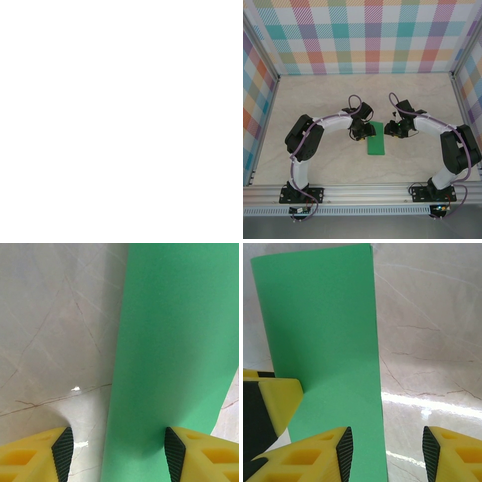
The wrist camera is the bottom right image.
What's the forward offset of the yellow-and-black block seen at column 262, row 402 from the fingertips along the tool axis? In millimeters, please.
Answer:
20
Tell me the sideways distance I'd have to cover to line up with the yellow-and-black block seen at column 262, row 402. In millimeters, please. Positive means right.
Answer:
-70
Find how much the yellow-and-black block seen at column 262, row 402 is above or below the end effector axis, per the wrist camera. In millimeters, please. Count up as positive.
Answer:
5
